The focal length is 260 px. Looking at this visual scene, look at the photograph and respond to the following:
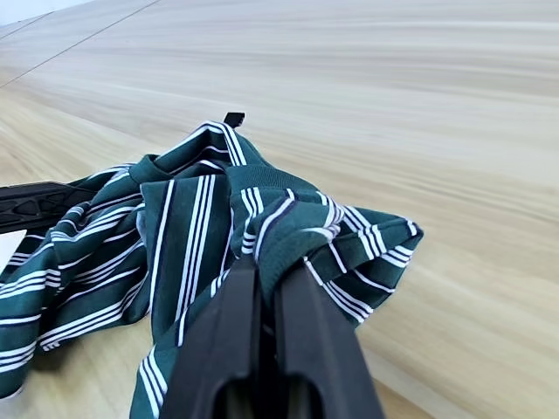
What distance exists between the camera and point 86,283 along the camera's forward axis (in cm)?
16.0

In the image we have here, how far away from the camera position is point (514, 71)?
0.692 feet

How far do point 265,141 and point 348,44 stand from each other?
0.558ft

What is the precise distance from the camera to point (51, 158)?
0.316m

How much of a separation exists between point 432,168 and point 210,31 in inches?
16.71

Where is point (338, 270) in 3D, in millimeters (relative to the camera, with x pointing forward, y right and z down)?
(120, 27, 21)

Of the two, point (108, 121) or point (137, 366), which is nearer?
point (137, 366)

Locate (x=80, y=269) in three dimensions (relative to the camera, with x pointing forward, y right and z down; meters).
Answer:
(0.158, -0.118, 0.026)

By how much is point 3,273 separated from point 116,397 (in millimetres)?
112

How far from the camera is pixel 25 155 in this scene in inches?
13.06

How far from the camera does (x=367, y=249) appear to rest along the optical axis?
123 millimetres

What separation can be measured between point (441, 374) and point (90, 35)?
83.9 cm

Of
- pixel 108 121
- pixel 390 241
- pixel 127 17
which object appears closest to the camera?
pixel 390 241

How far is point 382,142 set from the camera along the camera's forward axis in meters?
0.204

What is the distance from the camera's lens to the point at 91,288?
0.519 feet

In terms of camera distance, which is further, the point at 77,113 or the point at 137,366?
the point at 77,113

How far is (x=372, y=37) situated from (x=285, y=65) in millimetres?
101

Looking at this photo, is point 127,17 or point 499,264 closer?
point 499,264

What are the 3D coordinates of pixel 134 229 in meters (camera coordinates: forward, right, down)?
(0.169, -0.092, 0.003)

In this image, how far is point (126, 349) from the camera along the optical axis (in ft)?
0.503

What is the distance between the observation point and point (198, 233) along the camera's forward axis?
0.137 m

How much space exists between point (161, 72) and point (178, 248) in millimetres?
365

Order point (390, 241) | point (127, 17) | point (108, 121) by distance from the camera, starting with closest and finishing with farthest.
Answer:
point (390, 241) < point (108, 121) < point (127, 17)
